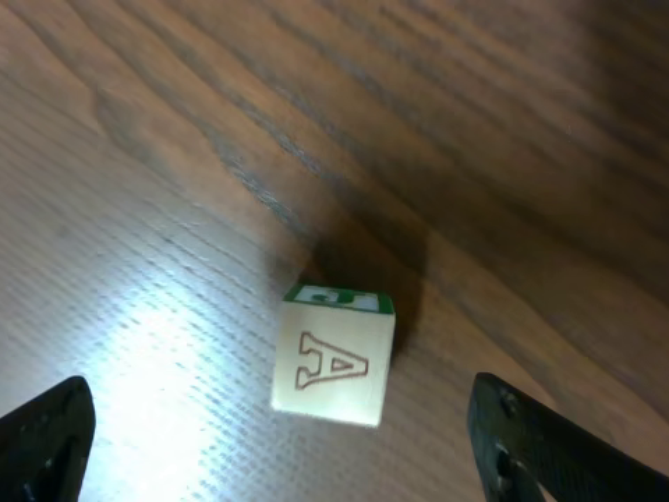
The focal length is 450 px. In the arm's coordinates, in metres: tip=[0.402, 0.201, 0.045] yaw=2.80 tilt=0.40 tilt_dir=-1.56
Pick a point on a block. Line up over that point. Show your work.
Block: pixel (336, 321)
Going straight down, the gripper lands at: (285, 374)
Gap right in the image ≈ 0.014 m
Gap up in the image ≈ 0.015 m
Image right, in the arm's axes = (cos(yaw), sin(yaw)) = (cos(2.80), sin(2.80)) = (-0.942, 0.335)
Image up, in the arm's axes = (-sin(yaw), cos(yaw)) = (-0.335, -0.942)
Move = gap right × image right + gap up × image up = 0.014 × (-0.942, 0.335) + 0.015 × (-0.335, -0.942) = (-0.018, -0.009) m
New position = tip + move = (0.402, 0.201) + (-0.018, -0.009) = (0.384, 0.192) m
Distance to move = √((-0.018)² + (-0.009)²) = 0.02012 m
Lined up to begin with (within 0.02 m)? 0.02012 ≥ 0.02, so no
